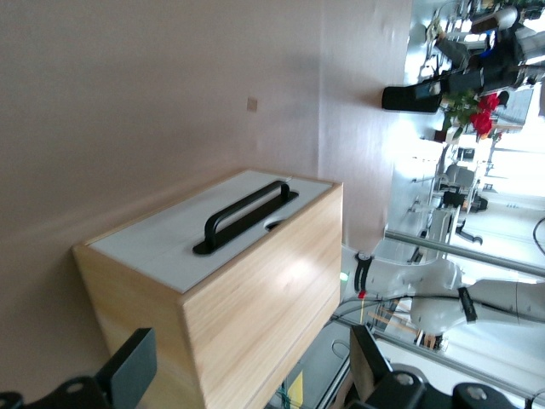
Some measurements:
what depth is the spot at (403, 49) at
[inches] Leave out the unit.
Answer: 53.8
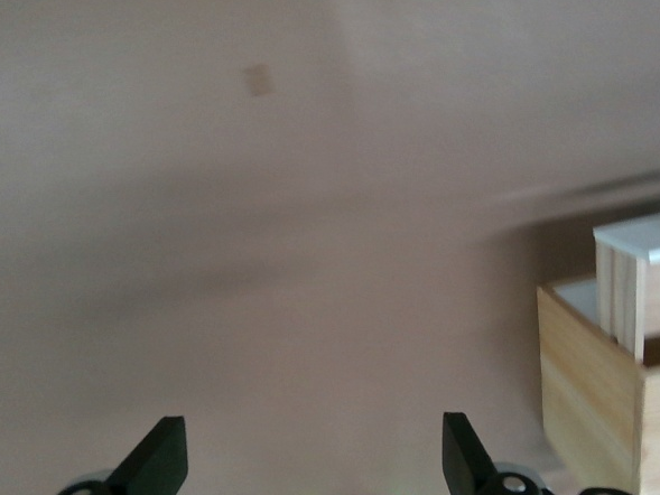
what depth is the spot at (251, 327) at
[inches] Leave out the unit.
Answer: 22.3
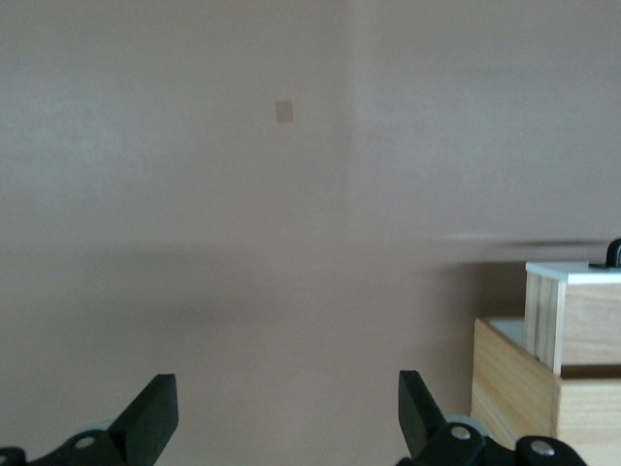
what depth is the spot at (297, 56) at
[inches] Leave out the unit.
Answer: 20.9
